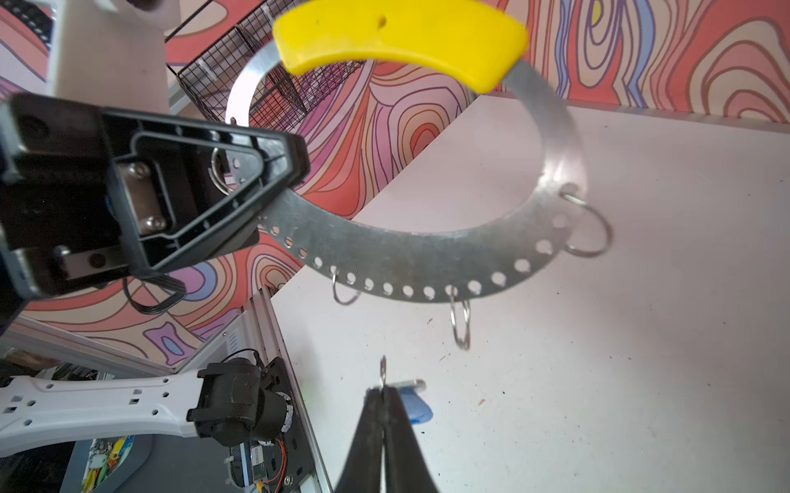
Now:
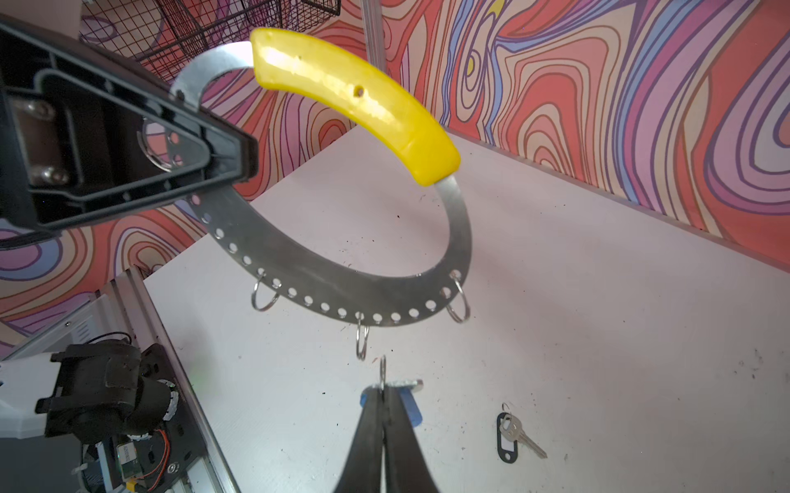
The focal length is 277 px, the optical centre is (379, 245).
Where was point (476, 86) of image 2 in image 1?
[608, 35]
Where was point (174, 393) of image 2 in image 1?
[290, 407]
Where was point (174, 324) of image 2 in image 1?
[291, 340]
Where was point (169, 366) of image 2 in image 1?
[287, 379]
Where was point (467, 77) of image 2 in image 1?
[592, 27]
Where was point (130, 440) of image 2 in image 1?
[259, 444]
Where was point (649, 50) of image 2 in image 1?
out of view
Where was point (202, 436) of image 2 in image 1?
[311, 453]
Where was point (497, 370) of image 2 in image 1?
[677, 449]
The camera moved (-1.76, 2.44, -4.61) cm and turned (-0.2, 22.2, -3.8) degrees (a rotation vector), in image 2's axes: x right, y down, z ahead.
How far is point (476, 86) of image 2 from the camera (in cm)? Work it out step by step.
In image 1: (608, 35)
Lens distortion: small, but non-square pixels can throw off triangulation
Depth by eye ≈ 61.6 cm
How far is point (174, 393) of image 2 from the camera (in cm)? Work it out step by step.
In image 1: (290, 407)
Lens distortion: small, but non-square pixels can throw off triangulation
Depth by eye ≈ 39.9 cm
